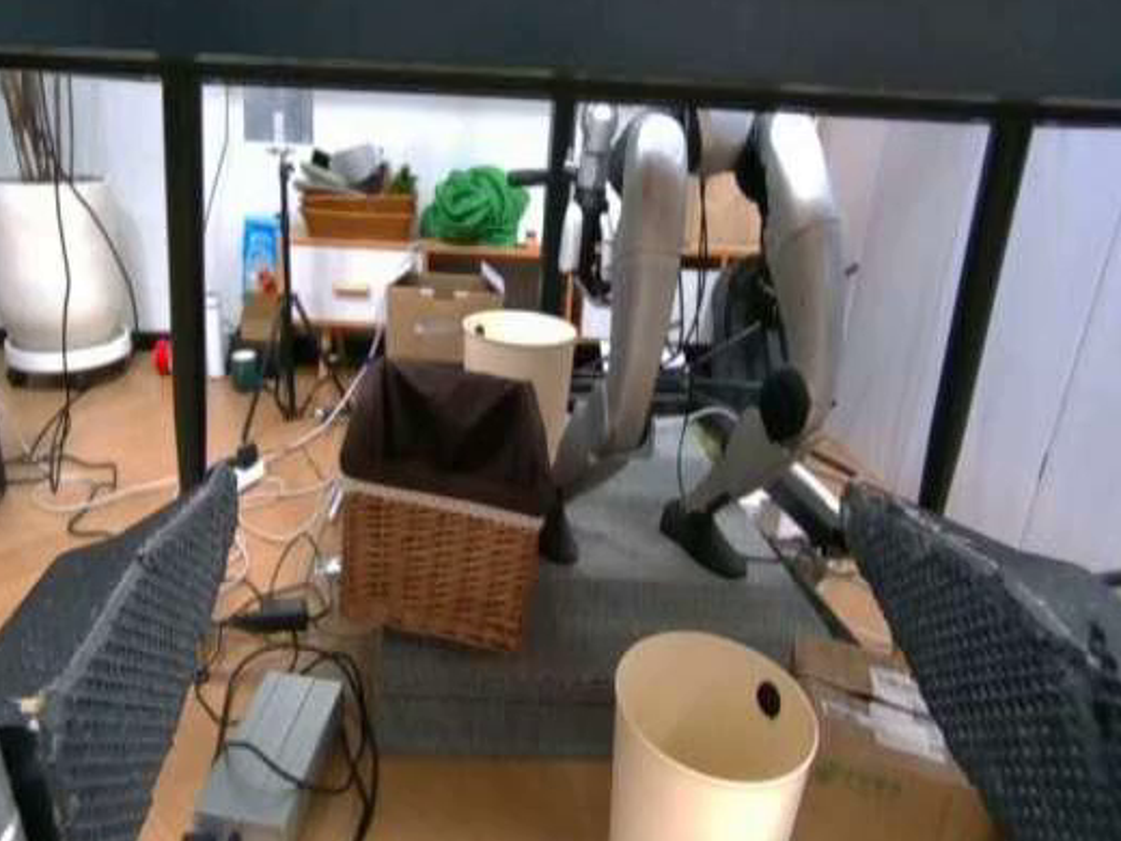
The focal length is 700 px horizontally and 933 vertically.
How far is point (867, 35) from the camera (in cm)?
25.5
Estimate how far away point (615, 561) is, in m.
1.357
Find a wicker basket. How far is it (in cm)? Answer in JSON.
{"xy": [434, 566], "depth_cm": 107.8}
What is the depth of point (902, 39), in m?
0.256
